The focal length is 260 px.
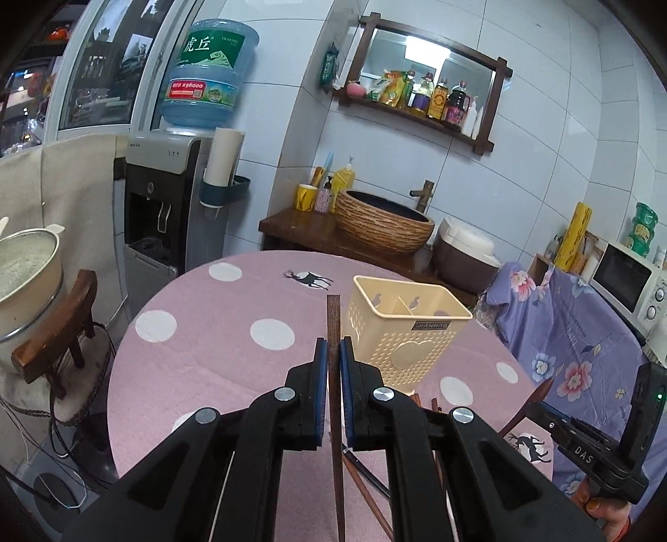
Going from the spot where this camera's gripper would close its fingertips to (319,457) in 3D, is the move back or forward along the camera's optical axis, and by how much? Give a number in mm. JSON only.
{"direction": "forward", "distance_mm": 96}

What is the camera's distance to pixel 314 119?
2.974 ft

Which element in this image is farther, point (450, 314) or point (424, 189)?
point (424, 189)

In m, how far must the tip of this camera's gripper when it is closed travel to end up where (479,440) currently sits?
0.090

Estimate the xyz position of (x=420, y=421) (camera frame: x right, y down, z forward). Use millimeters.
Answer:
(24, 40, 62)

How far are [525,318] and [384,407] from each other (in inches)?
36.08

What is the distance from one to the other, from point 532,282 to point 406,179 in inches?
28.02

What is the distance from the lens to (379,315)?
8.79 inches

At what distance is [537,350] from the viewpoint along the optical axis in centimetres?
76.8

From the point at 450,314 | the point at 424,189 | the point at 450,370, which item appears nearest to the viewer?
the point at 450,314

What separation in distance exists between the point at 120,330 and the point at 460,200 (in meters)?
1.665

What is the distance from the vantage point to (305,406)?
0.074 metres

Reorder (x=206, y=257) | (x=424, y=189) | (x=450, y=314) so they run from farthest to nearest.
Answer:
1. (x=424, y=189)
2. (x=206, y=257)
3. (x=450, y=314)

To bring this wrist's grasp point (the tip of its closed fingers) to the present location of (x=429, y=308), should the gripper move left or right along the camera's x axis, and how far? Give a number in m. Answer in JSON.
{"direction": "right", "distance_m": 0.130}

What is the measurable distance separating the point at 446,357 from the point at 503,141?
1108 millimetres

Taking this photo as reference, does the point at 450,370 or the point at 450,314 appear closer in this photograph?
the point at 450,314

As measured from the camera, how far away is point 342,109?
1.005 metres

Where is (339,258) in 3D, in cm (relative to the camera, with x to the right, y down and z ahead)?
(1.4, -5.8, 70.9)

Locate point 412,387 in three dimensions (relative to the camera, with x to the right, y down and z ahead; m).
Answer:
(0.112, 0.155, 0.331)

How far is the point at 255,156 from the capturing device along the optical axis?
791mm

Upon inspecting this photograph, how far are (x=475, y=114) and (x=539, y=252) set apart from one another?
80.3 centimetres

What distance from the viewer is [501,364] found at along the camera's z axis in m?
0.462

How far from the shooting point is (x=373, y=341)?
0.795 ft

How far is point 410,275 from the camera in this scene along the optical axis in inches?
30.94

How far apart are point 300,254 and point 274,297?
0.217 m

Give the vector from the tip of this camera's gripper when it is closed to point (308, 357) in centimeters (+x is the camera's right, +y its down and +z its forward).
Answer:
(-3.8, 7.8, 23.0)
